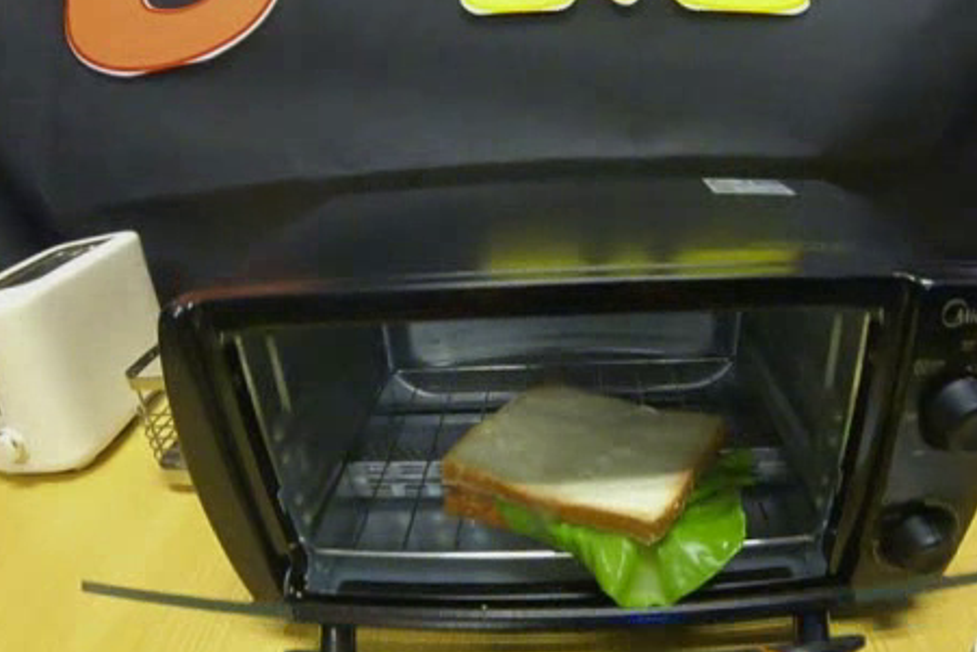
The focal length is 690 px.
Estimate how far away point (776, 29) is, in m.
0.550
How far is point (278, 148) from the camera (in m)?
0.556
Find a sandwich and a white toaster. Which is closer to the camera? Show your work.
Sandwich: pixel (601, 475), depth: about 28.7 cm
White toaster: pixel (42, 338), depth: about 36.4 cm
Depths: 28.7 < 36.4
Closer: sandwich
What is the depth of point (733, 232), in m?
0.271
